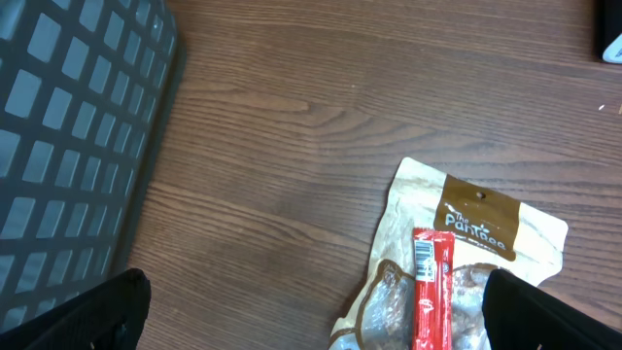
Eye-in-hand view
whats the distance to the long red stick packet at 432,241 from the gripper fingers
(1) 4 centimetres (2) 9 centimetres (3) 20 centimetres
(3) 20 centimetres
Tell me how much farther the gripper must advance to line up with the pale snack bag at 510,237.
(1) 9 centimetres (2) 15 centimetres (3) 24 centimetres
(2) 15 centimetres
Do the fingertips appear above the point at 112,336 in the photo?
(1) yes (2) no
(1) yes
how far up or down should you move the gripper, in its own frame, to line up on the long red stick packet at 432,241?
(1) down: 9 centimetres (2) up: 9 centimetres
(1) down: 9 centimetres
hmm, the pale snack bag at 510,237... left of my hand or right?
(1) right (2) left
(1) right
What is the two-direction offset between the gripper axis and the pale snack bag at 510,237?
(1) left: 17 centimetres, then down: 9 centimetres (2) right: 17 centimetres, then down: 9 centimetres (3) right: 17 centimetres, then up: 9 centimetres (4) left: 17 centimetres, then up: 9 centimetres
(2) right: 17 centimetres, then down: 9 centimetres
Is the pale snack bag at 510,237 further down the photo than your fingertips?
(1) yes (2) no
(2) no
